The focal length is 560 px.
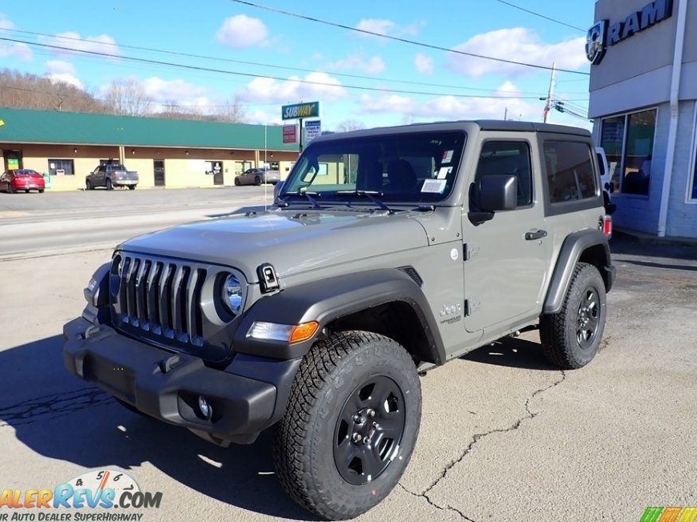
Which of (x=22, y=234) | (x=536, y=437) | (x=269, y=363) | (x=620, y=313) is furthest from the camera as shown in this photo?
(x=22, y=234)

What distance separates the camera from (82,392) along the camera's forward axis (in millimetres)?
4377

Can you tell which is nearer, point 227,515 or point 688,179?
point 227,515

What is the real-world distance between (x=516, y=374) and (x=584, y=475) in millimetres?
1589

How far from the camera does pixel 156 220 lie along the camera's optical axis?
1940 centimetres

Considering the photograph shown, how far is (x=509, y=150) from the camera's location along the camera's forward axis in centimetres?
408

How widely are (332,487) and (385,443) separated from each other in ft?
1.47

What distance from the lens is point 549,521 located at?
2.79 m

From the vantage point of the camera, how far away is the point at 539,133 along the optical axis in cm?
438

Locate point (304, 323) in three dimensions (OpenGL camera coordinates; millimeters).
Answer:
(-196, -281, -2503)

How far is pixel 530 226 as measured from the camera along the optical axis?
4141 mm

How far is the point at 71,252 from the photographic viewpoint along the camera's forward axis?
1152 centimetres

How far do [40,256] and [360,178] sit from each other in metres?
9.25

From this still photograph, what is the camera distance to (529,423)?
3836mm

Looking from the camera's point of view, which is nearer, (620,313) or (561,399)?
(561,399)

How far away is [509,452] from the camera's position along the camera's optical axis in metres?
3.45

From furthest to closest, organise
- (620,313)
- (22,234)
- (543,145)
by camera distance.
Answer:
1. (22,234)
2. (620,313)
3. (543,145)

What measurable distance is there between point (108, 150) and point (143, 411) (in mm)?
46443

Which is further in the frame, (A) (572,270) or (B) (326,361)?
(A) (572,270)

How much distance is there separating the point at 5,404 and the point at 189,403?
2457 mm

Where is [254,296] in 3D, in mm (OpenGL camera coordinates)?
(-444, -168, -2632)

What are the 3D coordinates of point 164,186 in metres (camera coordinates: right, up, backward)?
(-15.58, 6.28, -47.13)

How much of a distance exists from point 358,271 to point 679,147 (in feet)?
39.7
